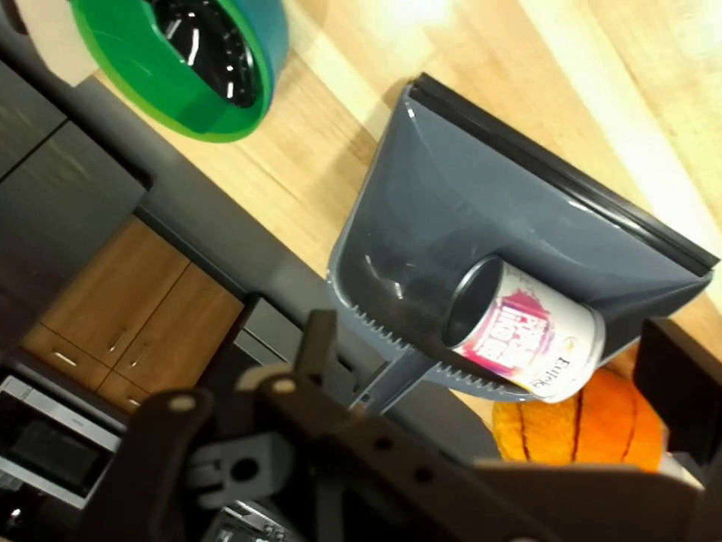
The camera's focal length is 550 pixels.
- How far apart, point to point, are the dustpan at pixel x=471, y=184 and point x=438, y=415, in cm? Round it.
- 254 cm
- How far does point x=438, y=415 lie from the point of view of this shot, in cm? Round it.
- 276 cm
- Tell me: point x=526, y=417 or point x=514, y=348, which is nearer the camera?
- Point x=514, y=348
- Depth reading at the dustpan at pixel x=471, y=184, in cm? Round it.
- 37 cm
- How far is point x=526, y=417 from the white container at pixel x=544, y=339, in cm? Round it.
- 12 cm
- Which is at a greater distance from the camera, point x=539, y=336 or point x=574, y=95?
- Point x=539, y=336
